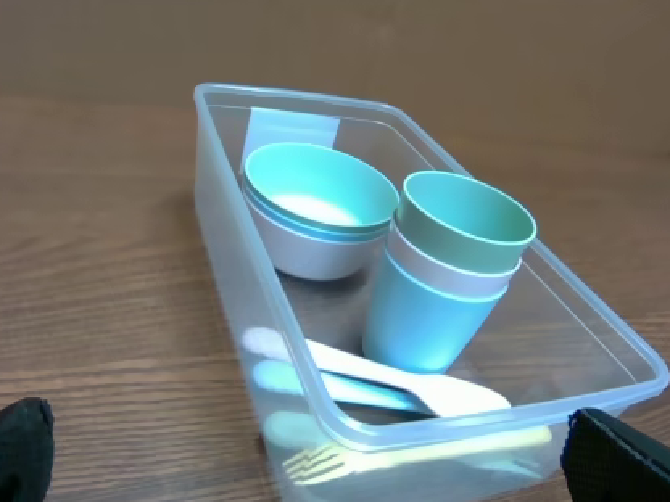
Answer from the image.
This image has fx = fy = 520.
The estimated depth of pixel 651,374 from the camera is 0.255 m.
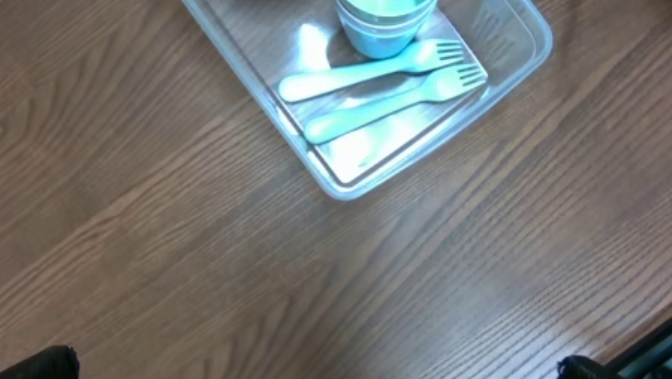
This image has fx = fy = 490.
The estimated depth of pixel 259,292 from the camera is 0.424 m.
